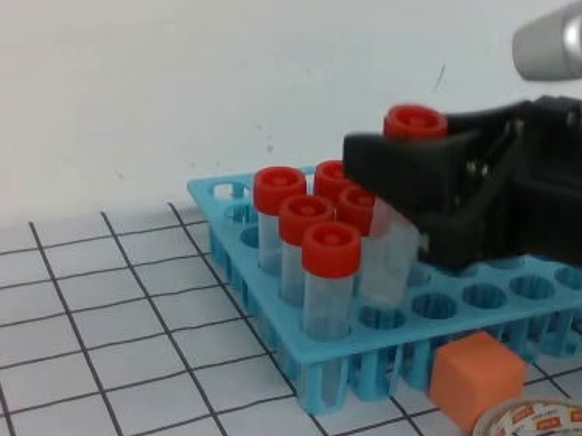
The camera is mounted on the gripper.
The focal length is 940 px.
Along the camera's viewing axis, the rack is 49 cm out.
From the image, the width of the orange cube is estimated at 5 cm.
The camera's distance to the tilted test tube comes out to 47 cm.
